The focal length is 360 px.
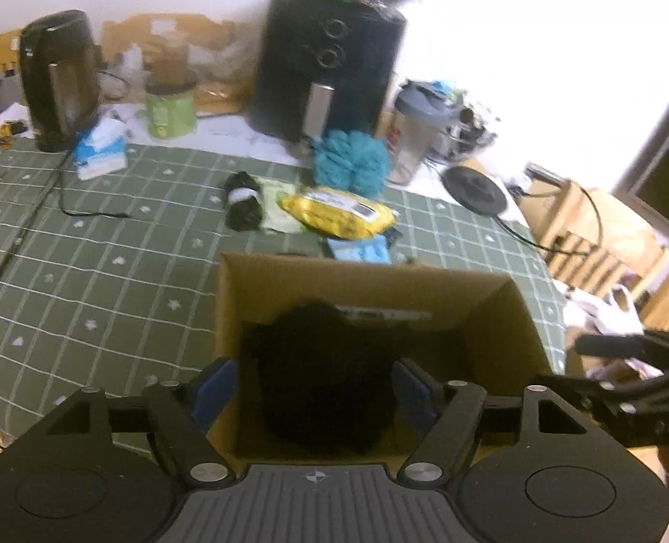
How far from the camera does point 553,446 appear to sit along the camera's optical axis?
59 mm

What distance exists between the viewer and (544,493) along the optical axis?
1.88 inches

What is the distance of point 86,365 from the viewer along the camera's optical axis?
0.32 meters

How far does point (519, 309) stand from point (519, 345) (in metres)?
0.03

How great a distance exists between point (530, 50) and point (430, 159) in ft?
1.61

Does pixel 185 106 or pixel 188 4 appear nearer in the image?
pixel 185 106

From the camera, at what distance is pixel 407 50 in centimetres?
80.5

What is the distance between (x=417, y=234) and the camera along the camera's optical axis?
0.58 meters

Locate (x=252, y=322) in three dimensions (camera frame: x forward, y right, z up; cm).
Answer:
(31.5, -7.3, -4.5)

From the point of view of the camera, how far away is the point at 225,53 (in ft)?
2.37

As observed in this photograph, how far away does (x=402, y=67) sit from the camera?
83.8 centimetres

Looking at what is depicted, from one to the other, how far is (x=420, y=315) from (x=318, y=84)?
1.307ft

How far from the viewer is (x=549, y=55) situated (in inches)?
29.15

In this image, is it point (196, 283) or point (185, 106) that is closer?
point (196, 283)

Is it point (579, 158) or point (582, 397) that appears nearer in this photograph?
point (582, 397)

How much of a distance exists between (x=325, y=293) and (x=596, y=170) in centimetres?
120.2

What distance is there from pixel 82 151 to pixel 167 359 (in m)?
0.41

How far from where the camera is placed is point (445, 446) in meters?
0.07

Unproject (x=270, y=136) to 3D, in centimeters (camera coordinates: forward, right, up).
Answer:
(65.8, -12.1, 26.2)

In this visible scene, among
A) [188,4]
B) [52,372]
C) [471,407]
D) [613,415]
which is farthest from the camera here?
[188,4]

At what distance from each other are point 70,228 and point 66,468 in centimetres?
50.8

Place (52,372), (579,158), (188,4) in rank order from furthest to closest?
1. (579,158)
2. (188,4)
3. (52,372)

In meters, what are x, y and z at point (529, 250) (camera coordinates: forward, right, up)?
(0.643, 0.386, 0.044)
